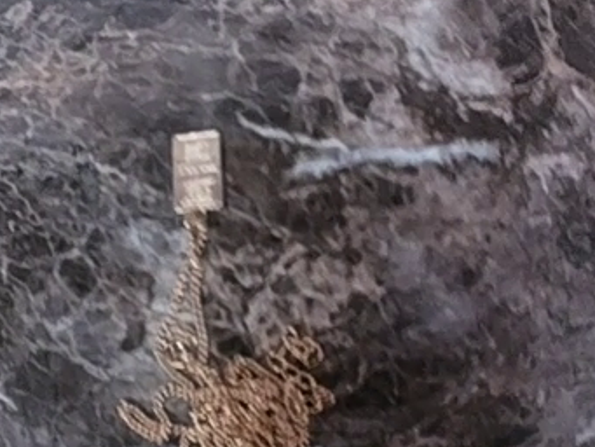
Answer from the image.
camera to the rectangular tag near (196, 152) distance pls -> Somewhere near 135 millimeters.
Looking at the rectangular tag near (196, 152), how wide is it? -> The rectangular tag near (196, 152): about 11 millimeters.
